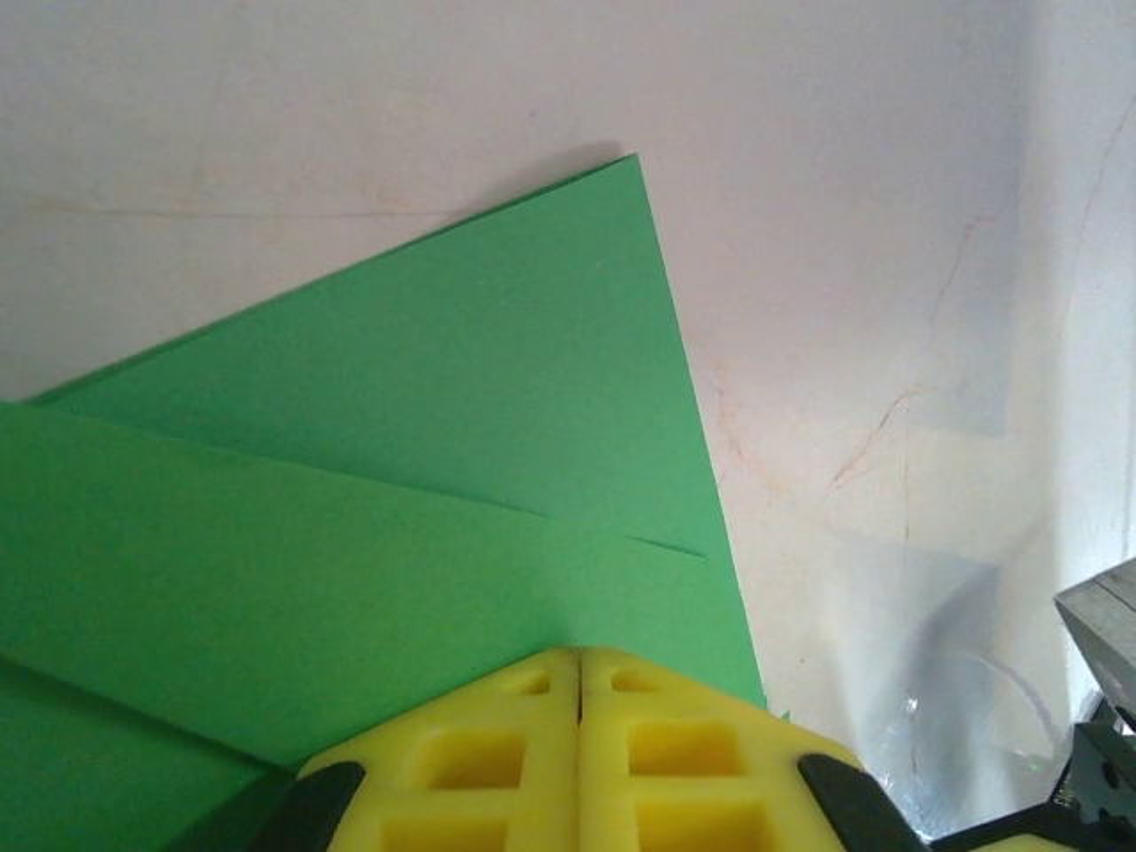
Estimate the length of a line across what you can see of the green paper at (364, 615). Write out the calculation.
Actual size ≈ 2.6 cm
Edge pixels: (337, 740), (392, 487)
Apparent size = √((392 − 337)² + (740 − 487)²) = 259 px
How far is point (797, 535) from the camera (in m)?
0.135
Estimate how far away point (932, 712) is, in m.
0.203
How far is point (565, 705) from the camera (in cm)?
7.5
